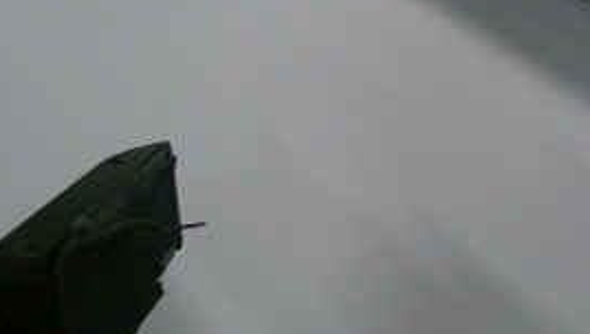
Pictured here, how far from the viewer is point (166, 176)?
0.09 m

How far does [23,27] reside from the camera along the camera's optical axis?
0.700ft

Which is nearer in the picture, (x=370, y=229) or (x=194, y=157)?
(x=370, y=229)

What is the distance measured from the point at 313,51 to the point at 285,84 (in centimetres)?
1.9

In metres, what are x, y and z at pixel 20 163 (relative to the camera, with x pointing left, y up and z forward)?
(0.094, 0.002, 0.178)

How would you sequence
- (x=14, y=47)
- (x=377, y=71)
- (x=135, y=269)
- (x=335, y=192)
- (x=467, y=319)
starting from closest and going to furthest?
(x=135, y=269)
(x=467, y=319)
(x=335, y=192)
(x=377, y=71)
(x=14, y=47)

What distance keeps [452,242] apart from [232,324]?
67mm

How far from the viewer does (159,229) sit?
8.5 centimetres

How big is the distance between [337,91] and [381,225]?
0.179 feet

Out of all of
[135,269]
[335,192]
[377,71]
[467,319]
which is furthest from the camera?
[377,71]

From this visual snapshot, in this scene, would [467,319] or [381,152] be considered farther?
[381,152]

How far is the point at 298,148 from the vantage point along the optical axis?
0.17m

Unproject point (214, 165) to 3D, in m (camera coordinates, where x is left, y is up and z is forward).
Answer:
(0.026, 0.001, 0.166)

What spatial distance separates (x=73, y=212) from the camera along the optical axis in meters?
0.07

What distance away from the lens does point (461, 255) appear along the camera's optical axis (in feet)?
0.45

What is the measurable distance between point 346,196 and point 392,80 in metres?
0.05

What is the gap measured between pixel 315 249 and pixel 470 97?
77mm

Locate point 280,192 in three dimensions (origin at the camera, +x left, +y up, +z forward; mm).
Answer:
(4, -8, 158)

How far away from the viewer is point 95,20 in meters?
0.21

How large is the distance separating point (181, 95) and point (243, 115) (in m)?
0.03

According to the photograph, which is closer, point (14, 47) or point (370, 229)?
point (370, 229)

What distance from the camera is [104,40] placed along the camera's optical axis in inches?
8.02

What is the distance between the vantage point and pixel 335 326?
13.4 centimetres
